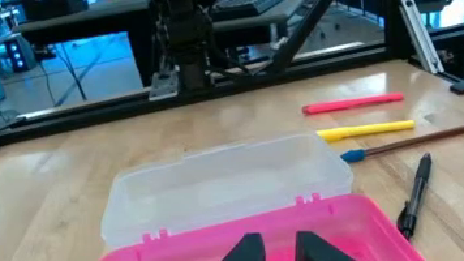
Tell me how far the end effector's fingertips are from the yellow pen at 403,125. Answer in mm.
443 mm
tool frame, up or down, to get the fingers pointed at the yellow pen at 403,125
down
